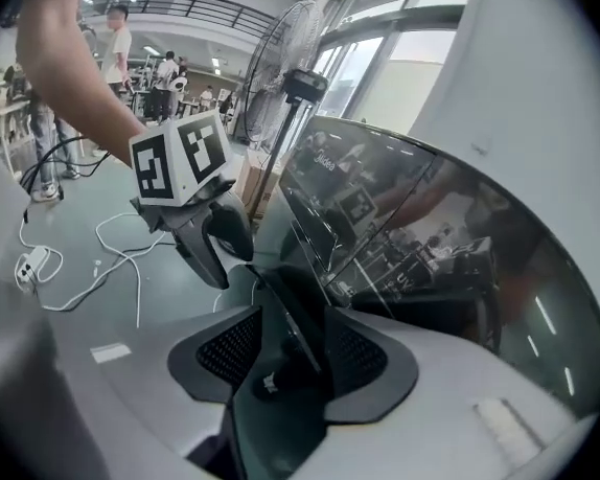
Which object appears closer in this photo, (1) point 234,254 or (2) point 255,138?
(1) point 234,254

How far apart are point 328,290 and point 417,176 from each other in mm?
108

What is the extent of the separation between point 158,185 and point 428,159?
200mm

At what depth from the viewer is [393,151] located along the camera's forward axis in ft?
0.308

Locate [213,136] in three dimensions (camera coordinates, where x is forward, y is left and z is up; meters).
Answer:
(0.125, 0.084, 0.101)

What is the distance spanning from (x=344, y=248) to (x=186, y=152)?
0.495ft

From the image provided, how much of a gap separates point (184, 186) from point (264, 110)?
3.544 meters

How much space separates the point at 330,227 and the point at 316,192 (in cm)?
4.8

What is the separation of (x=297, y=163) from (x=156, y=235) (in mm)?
1054

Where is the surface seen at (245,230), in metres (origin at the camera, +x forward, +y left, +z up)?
(0.224, 0.081, 0.014)

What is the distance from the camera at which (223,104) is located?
3.186 m

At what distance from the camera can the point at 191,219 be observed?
14.7 cm

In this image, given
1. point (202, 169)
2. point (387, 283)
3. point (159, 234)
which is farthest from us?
point (159, 234)

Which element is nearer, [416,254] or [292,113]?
[416,254]

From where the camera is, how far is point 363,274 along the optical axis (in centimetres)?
10.7

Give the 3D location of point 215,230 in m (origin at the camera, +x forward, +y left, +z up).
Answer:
(0.227, 0.131, 0.014)

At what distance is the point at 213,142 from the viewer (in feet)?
0.417

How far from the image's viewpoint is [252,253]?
0.240m

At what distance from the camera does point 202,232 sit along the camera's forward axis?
158 mm

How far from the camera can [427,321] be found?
0.256 ft

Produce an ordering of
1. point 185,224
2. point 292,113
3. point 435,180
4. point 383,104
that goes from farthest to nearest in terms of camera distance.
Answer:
point 383,104 → point 292,113 → point 185,224 → point 435,180

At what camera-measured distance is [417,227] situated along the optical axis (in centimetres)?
8.0

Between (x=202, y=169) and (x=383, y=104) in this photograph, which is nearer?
(x=202, y=169)
